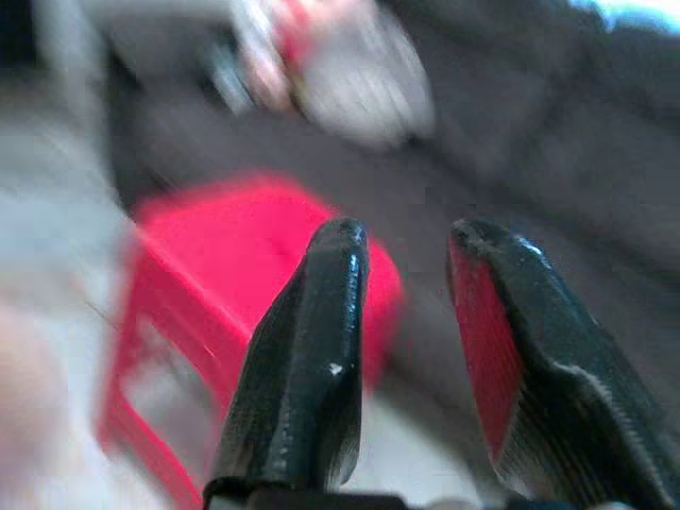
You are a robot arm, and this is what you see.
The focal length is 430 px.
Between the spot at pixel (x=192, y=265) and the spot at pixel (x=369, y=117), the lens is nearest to the spot at pixel (x=192, y=265).
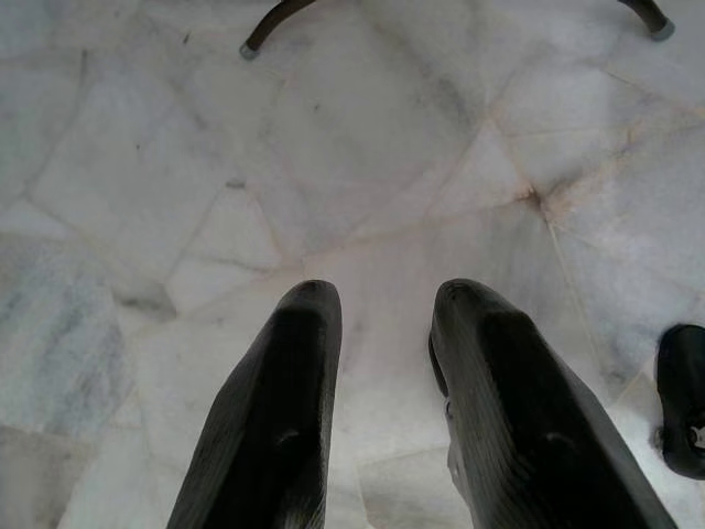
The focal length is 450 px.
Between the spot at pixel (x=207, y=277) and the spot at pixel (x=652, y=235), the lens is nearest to the spot at pixel (x=652, y=235).
